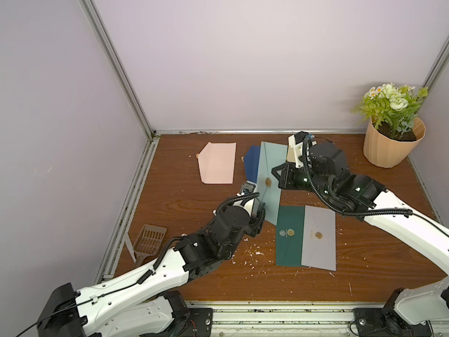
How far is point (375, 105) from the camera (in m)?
0.903
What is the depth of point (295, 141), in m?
0.670
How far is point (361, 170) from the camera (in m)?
1.107
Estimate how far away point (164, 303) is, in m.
0.644
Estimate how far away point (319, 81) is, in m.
1.043
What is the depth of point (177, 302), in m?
0.673
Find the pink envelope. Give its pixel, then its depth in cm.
(217, 161), 112.9 cm
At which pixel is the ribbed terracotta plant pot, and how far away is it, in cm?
(382, 151), 100.9 cm
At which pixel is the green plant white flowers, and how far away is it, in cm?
(393, 106), 89.9 cm
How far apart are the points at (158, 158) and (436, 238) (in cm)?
103.1
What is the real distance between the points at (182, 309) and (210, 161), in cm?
59.1
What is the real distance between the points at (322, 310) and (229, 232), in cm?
45.6
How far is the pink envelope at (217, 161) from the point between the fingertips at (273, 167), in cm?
45.7
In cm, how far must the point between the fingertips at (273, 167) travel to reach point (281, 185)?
10.2
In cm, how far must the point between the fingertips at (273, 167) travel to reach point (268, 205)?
11.5
